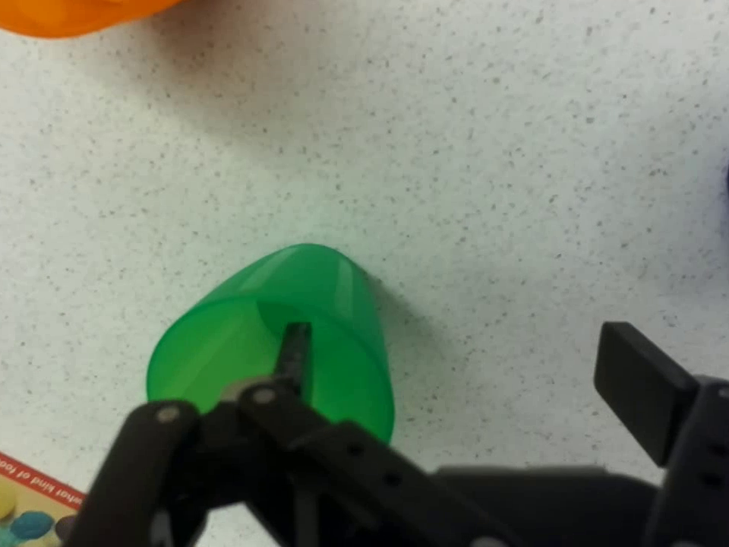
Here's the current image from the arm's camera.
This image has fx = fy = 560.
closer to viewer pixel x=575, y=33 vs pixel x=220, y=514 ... pixel x=575, y=33
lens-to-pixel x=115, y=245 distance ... 0.240 m
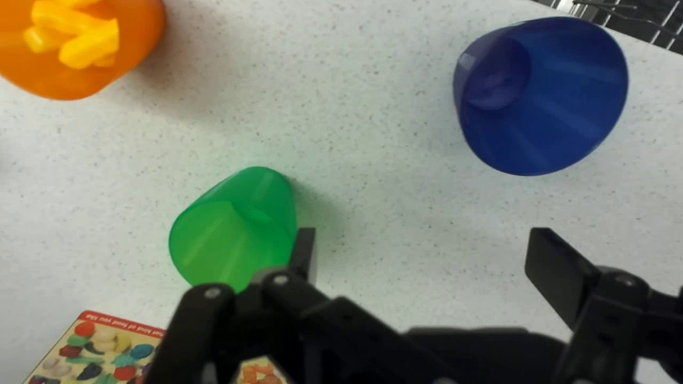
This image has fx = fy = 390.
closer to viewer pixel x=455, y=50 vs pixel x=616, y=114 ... pixel x=616, y=114
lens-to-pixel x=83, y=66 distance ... 0.193 m
